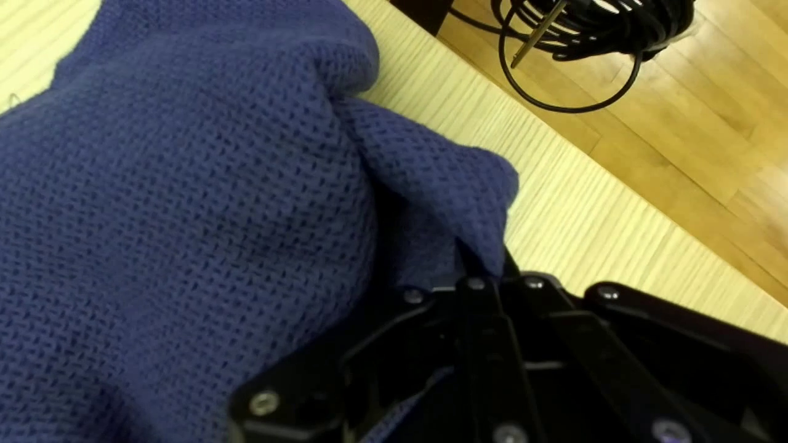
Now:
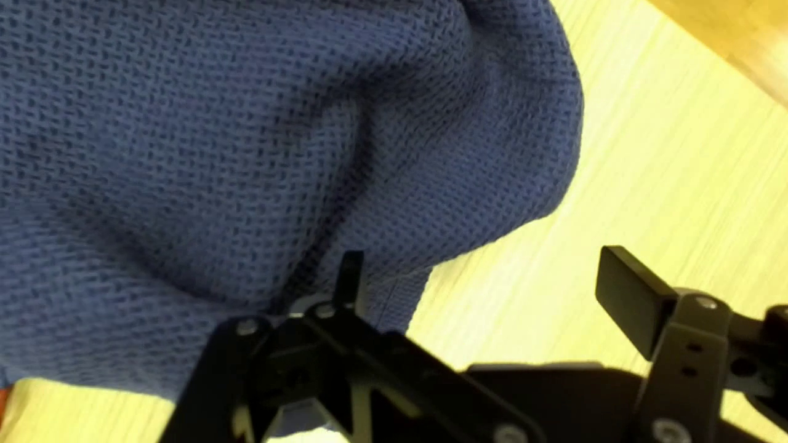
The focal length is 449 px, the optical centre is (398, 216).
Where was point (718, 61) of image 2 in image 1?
[723, 267]
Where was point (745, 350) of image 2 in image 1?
on the gripper
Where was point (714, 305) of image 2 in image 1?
on the gripper
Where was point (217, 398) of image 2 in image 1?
on the gripper
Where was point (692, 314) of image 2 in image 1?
on the gripper
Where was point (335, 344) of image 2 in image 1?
on the gripper
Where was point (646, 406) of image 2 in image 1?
on the gripper
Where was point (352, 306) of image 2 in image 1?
on the gripper
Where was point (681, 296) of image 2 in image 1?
on the gripper
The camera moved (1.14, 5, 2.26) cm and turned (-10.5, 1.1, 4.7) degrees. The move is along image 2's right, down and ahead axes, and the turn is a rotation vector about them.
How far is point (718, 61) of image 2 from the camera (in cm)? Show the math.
Match in image 1: (723, 267)
Lens distortion: small
Corrected for the turn = (723, 267) rotated by (10.5, -1.1, -4.7) degrees = (710, 158)
Disparity in y = 158 - 61 = 97 px
Pixels from centre = 158 - 216 = -58 px
Depth = (focal length * move down - pixels from centre * move ahead) / disparity = (449 * 5 - (-58) * 2.26) / 97 = (2245 - (-131.08)) / 97 = 2376.08 / 97 = 24.5 cm
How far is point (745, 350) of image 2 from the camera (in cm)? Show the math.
Match in image 1: it moves with the camera, so can't triangulate
Depth ~ 10.9 cm
